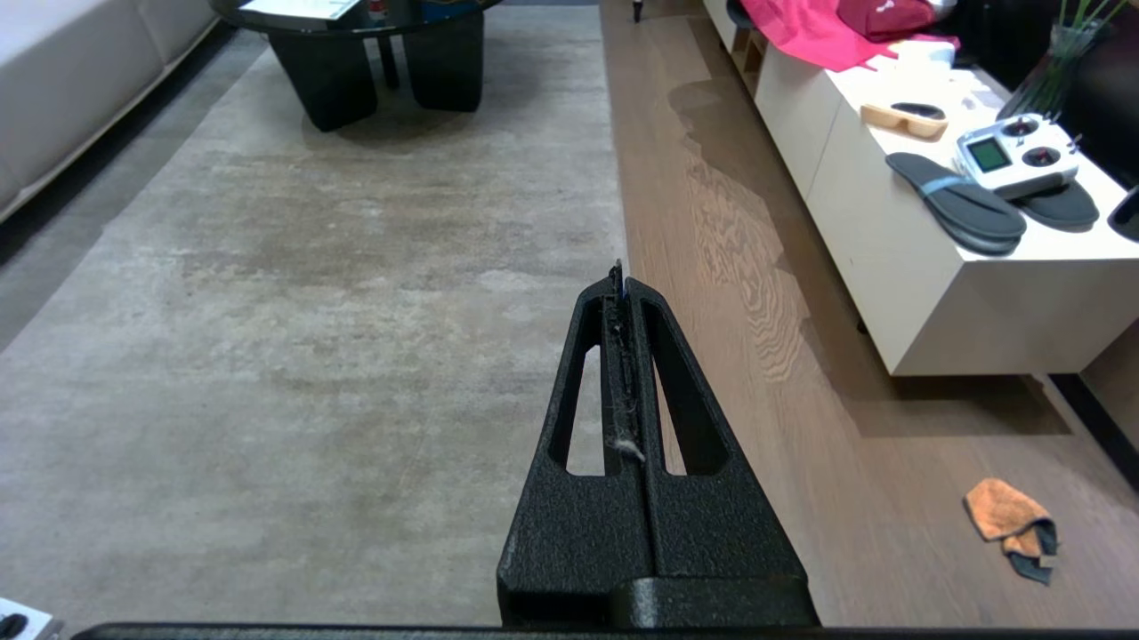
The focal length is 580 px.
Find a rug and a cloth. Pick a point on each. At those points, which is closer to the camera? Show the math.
Rug: at (278, 367), depth ~ 124.7 cm
Cloth: at (1010, 516), depth ~ 100.0 cm
Depths: 100.0 < 124.7
Closer: cloth
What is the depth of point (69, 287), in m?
1.407
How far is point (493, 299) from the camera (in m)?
1.390
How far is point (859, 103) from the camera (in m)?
1.218
